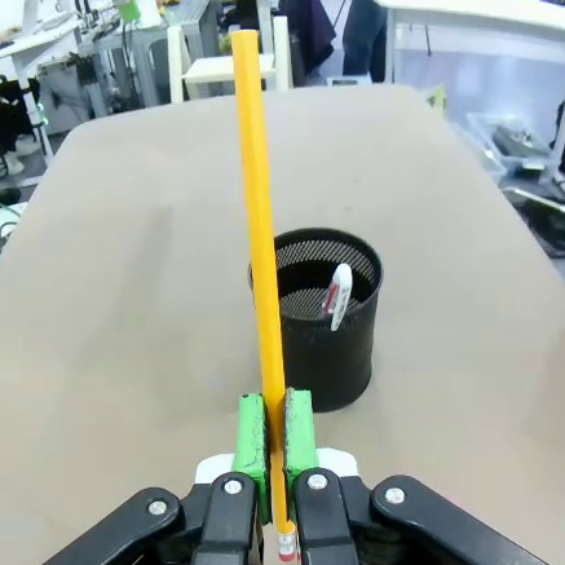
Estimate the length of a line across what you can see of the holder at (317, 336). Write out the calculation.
Real size ≈ 12.0 cm
Edge pixels: (327, 229), (339, 407)
Size in the image = √((339 - 327)² + (407 - 229)²) = 178 px
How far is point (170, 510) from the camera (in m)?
0.091
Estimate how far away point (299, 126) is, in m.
0.620
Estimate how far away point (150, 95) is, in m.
2.113
